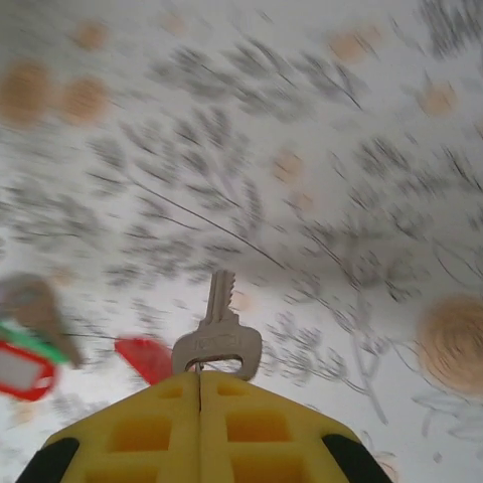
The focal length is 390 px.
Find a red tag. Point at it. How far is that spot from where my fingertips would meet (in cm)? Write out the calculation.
Where the fingertips would meet: at (199, 390), depth ≈ 9.3 cm
Red tag: at (146, 357), depth ≈ 19.5 cm
Forward = object depth − fingertip depth = 19.5 − 9.3 = 10.2 cm
Right of the fingertips ≈ -2.5 cm
Down from the fingertips ≈ 2.2 cm
Total distance = √(forward² + right² + down²) = √(10.2² + (-2.5)² + 2.2²) = 10.7 cm
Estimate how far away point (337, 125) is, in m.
0.18
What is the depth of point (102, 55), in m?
0.22
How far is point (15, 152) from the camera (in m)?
0.23
